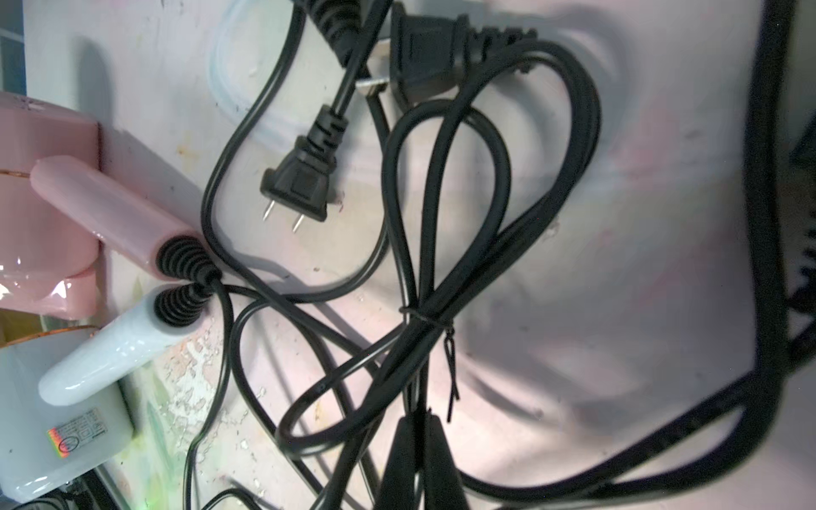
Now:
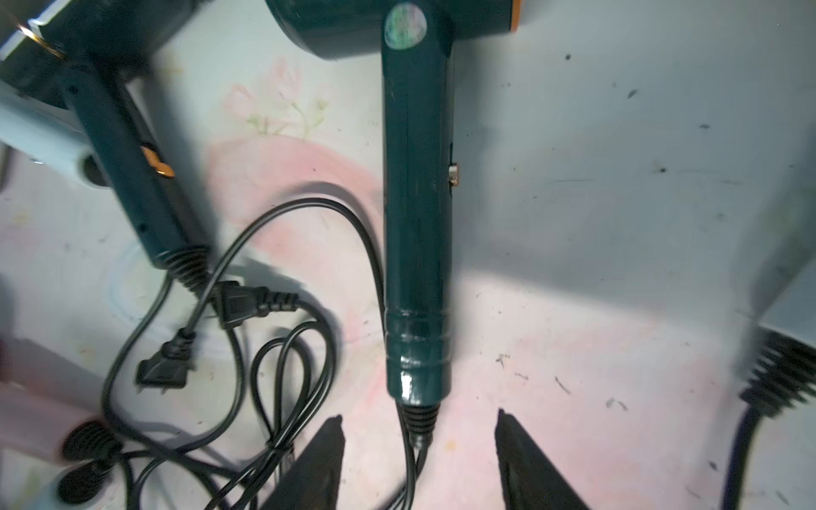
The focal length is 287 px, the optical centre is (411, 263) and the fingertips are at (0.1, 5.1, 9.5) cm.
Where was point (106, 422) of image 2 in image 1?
[205, 243]
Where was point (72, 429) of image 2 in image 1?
[169, 237]
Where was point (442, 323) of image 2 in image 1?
out of view
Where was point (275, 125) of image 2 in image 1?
out of view
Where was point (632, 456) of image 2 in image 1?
out of view
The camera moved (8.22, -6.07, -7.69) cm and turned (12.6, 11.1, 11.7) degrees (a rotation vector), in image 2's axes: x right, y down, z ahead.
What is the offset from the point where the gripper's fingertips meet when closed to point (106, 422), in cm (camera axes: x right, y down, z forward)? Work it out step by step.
Match in image 1: (205, 243)
Lens distortion: small, but non-square pixels can throw off triangulation
Estimated depth: about 21.4 cm
Right of the camera: about -22.8 cm
Down from the camera: about 11.1 cm
From the fingertips = (right, down, depth) - fingertips = (-22.8, 11.1, 21.4) - (0.1, 5.1, 9.5) = (-22.9, 6.0, 11.9) cm
Is that point where the fingertips would close? no
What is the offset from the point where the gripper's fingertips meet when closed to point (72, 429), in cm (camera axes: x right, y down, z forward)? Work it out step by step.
Match in image 1: (169, 237)
Lens distortion: small, but non-square pixels can throw off triangulation
Estimated depth: about 20.1 cm
Right of the camera: about -23.8 cm
Down from the camera: about 10.8 cm
From the fingertips = (right, down, depth) - fingertips = (-23.8, 10.8, 20.1) - (0.1, 5.1, 9.5) = (-23.9, 5.7, 10.6) cm
Is that point where the fingertips would close? no
